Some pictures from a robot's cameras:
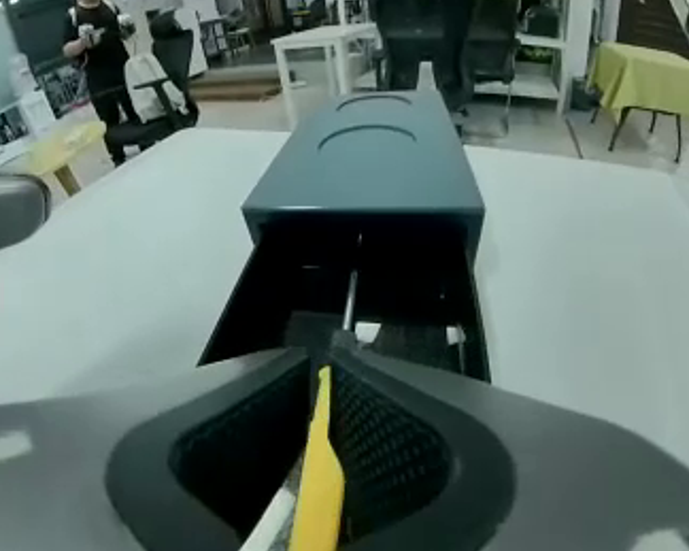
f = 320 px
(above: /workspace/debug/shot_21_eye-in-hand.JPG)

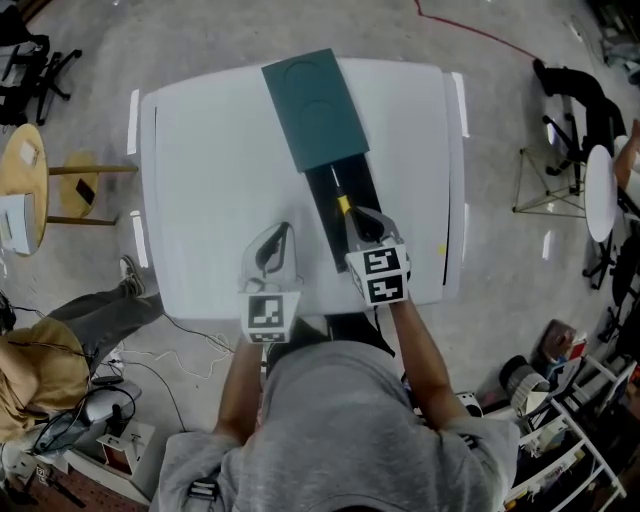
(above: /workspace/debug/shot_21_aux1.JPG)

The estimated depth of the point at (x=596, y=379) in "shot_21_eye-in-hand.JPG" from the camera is 0.171 m.
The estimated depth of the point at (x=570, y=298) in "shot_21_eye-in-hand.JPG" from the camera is 0.209 m.
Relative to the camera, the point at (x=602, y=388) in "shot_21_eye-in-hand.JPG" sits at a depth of 0.167 m.
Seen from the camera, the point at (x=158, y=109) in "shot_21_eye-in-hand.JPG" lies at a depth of 1.703 m.
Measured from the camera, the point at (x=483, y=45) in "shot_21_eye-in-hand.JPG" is 1.635 m away.
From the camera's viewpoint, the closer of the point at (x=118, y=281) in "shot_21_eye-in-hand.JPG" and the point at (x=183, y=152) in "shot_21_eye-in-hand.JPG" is the point at (x=118, y=281) in "shot_21_eye-in-hand.JPG".
